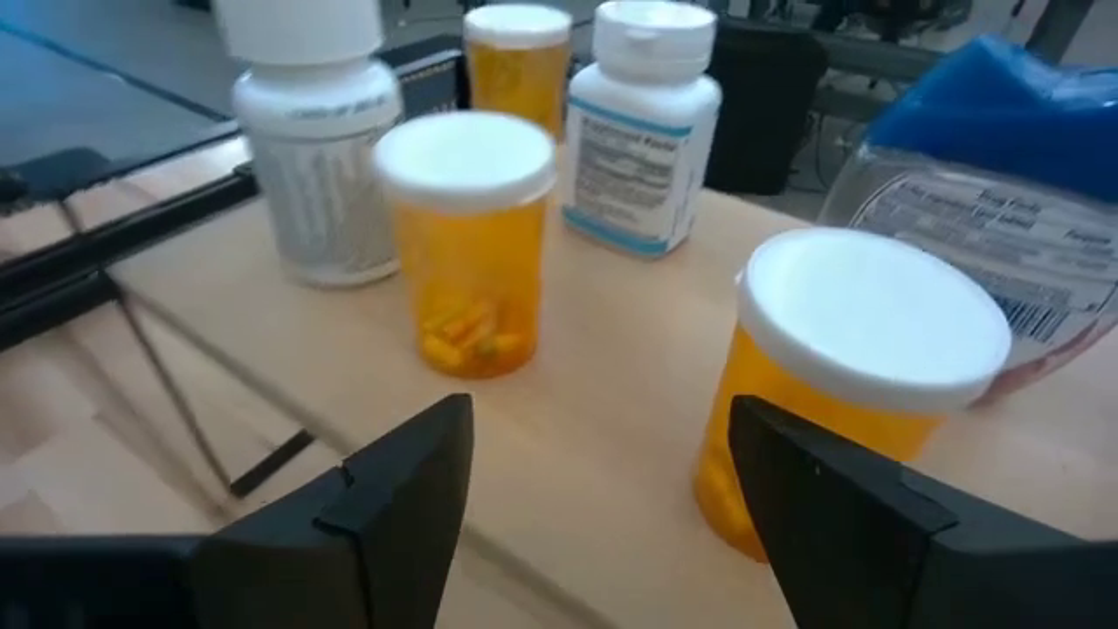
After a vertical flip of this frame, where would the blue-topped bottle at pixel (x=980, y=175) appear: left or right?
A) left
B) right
B) right
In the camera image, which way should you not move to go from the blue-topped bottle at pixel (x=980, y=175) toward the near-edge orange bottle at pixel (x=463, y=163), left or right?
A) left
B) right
B) right
